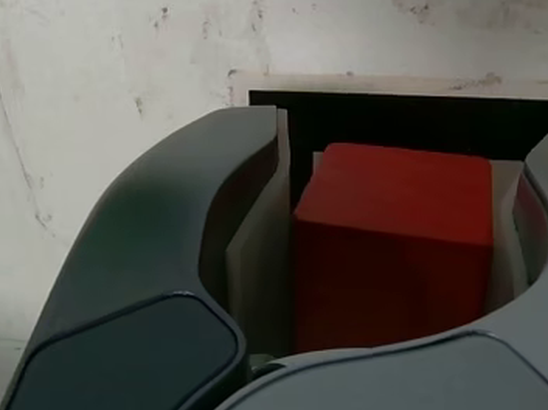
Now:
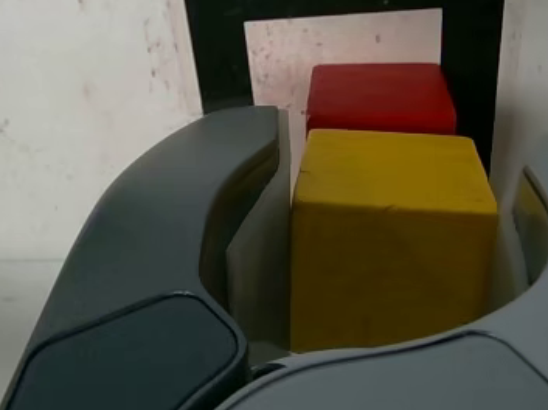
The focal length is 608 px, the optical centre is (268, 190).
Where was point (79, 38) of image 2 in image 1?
[135, 146]
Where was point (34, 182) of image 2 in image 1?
hidden
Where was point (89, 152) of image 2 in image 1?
hidden
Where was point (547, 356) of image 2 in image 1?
on the gripper
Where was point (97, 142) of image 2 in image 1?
hidden
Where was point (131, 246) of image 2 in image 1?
on the gripper
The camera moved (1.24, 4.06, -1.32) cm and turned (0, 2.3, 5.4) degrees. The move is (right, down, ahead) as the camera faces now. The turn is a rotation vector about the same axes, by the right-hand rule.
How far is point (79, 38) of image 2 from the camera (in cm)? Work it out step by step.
Same point in image 1: (135, 146)
Lens distortion: small
Corrected for the turn = (135, 146) rotated by (0, -2.3, -5.4) degrees = (106, 160)
Shift in y = 160 - 38 = 122 px
Pixels from centre = 160 - 190 = -30 px
Depth = (focal length · move down - pixels from centre · move ahead) / shift = (608 · 4.06 - (-30) · (-1.32)) / 122 = (2468.48 - 39.6) / 122 = 2428.88 / 122 = 19.9 cm
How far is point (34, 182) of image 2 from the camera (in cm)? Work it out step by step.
Same point in image 1: hidden, so can't triangulate
Depth ≈ 23.0 cm
